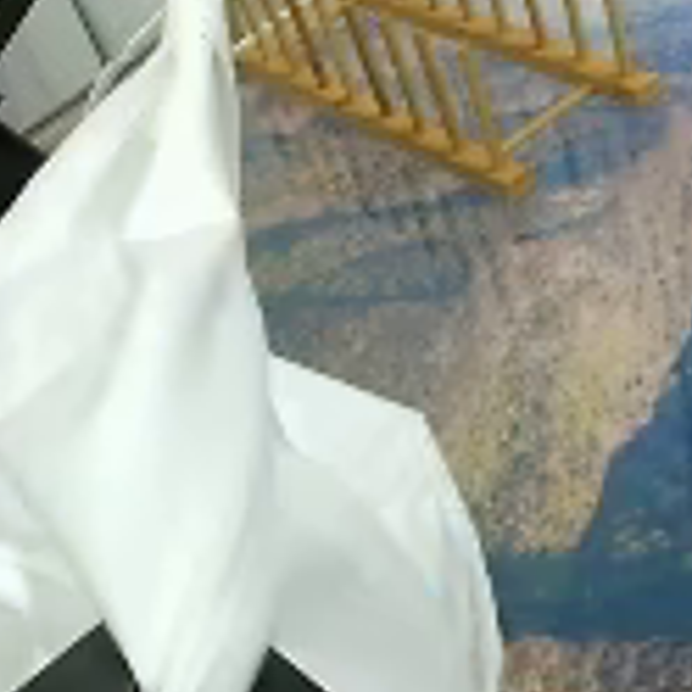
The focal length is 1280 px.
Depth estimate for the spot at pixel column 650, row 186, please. 73.2 centimetres
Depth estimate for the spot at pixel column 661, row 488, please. 58.1 centimetres
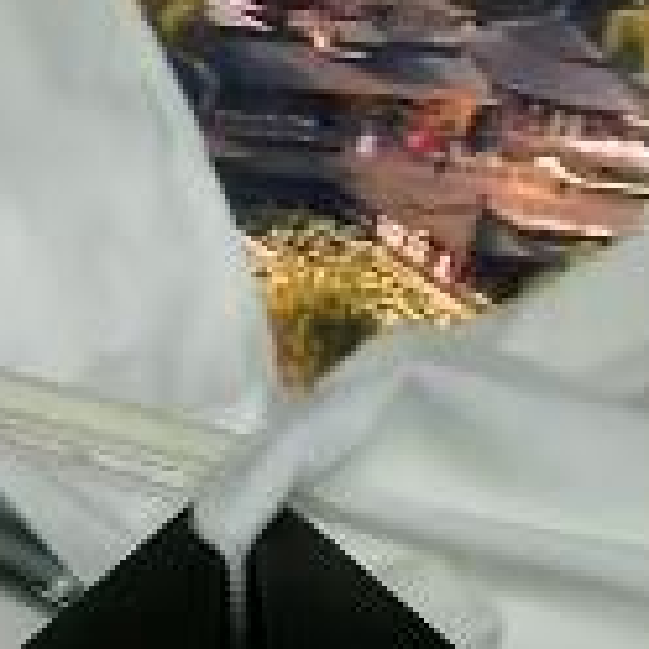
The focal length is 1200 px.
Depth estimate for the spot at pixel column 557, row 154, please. 44.8 centimetres
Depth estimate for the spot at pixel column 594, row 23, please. 44.6 centimetres
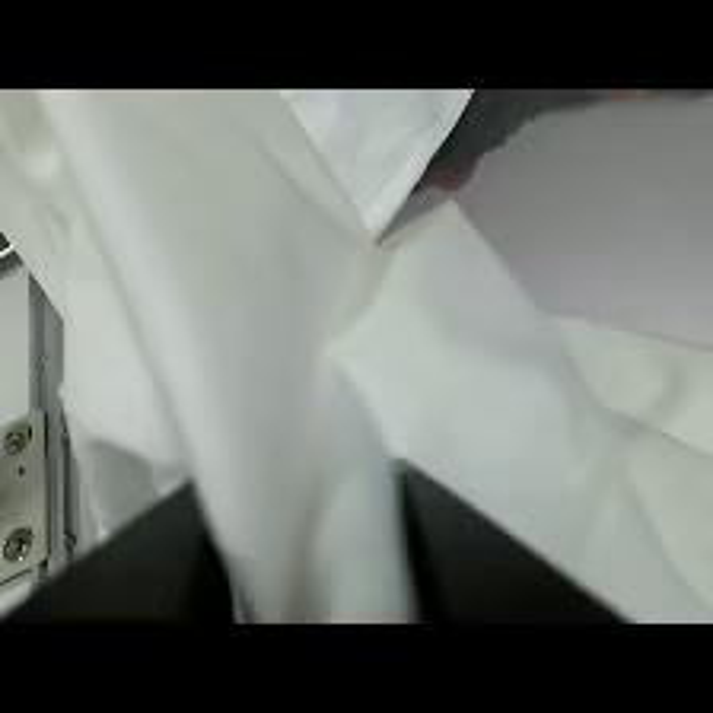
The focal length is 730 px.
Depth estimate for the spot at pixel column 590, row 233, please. 37.2 centimetres
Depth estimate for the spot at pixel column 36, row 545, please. 43.2 centimetres
